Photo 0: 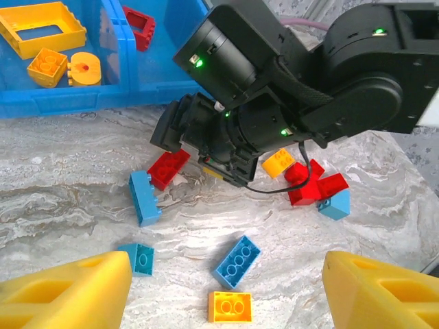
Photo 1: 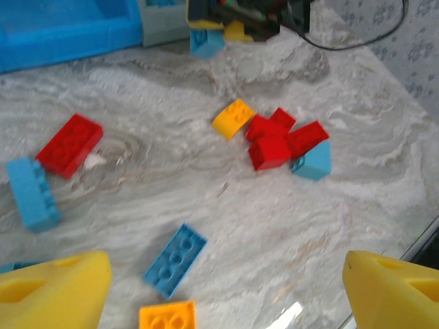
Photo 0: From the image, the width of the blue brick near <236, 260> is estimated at 1.2 inches.
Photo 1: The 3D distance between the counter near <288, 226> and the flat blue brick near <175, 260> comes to 5.7 inches.
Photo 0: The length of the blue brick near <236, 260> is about 2.7 inches.
